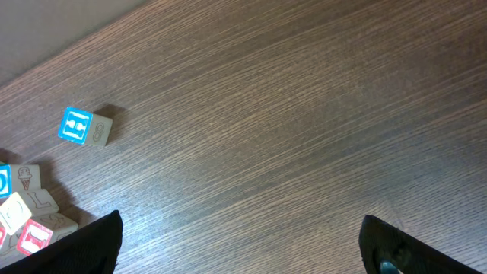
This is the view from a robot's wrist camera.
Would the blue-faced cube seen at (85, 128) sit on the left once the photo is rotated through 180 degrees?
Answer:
no
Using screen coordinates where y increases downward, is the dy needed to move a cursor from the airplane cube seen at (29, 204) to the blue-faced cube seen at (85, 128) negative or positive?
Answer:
negative
